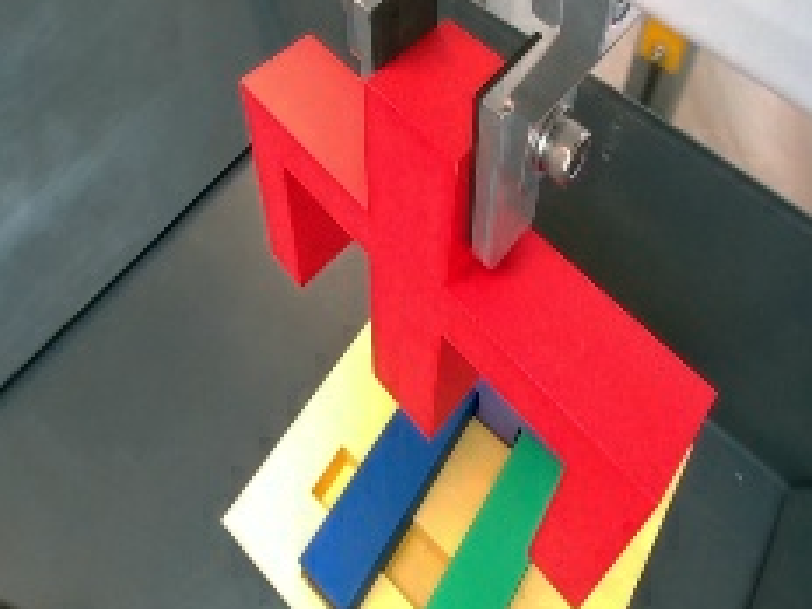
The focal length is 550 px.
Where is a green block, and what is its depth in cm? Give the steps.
Location: (488, 568)
Endpoints: (449, 567), (511, 598)
Span in pixels = √((511 - 449)² + (598 - 567)²) = 69 px
True span ≈ 3.8 cm
Depth = focal length × true span / span in pixels = 550 × 3.8 / 69 = 30.3 cm
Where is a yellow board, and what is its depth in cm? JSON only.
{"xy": [292, 502], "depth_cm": 36.3}
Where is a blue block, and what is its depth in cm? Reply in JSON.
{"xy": [383, 498], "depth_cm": 33.7}
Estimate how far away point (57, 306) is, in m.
0.471
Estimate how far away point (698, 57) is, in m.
0.448
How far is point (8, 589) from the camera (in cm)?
38.9
